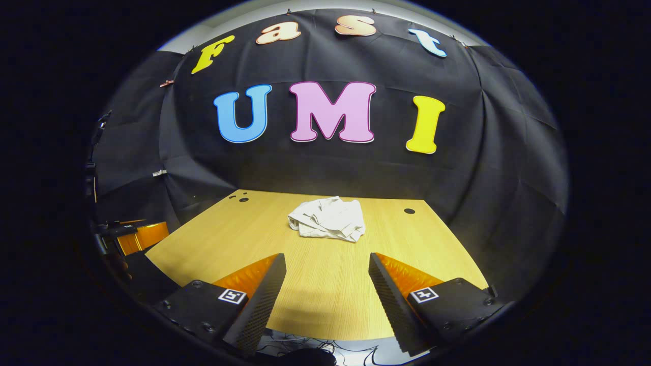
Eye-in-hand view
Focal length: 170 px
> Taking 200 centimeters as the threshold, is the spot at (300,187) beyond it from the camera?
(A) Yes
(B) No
B
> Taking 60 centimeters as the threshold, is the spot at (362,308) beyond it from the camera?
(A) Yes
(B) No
B
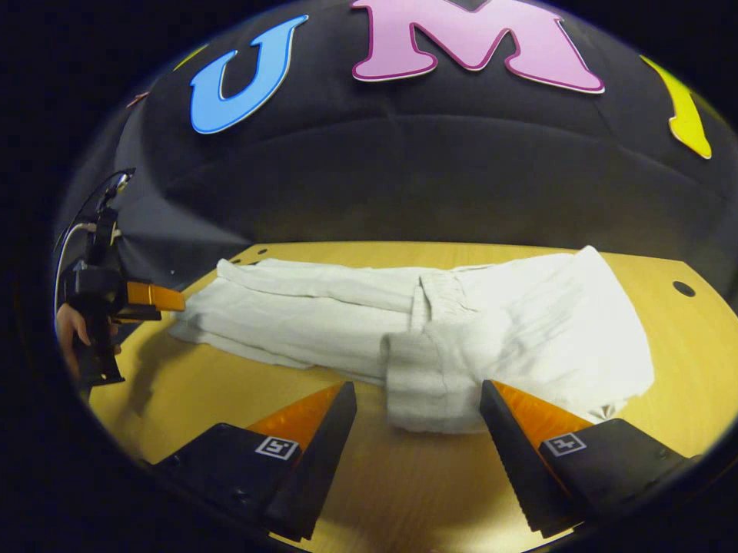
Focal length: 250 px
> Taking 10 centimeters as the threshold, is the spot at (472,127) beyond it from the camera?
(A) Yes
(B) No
A
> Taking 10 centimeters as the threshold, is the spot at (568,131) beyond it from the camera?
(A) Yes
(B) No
A
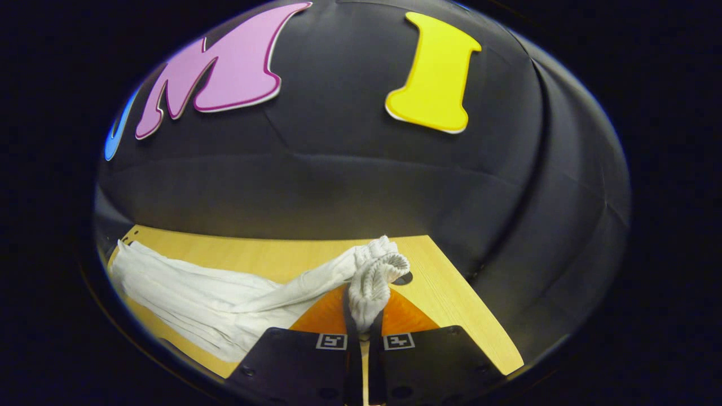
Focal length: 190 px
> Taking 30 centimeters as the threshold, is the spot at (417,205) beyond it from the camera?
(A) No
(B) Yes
B
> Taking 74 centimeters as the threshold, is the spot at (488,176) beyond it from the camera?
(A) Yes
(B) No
B
